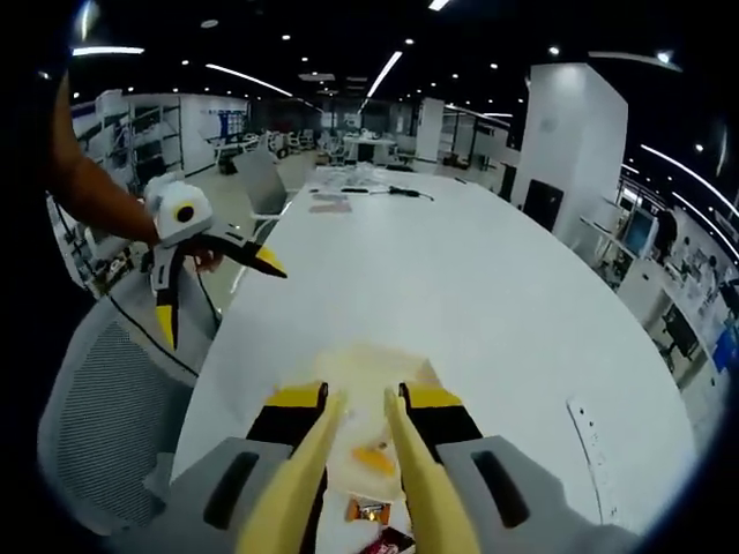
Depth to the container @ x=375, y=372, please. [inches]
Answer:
The container @ x=375, y=372 sits about 12.6 in away.
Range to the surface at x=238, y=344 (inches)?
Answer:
That's 13.4 in.
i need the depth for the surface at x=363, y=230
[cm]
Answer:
Roughly 70.5 cm.
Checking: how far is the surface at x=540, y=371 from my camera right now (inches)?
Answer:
It's about 12.8 in away.
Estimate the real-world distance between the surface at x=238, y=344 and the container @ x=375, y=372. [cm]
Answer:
21.8 cm or so.
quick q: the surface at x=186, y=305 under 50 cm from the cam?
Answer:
Yes.
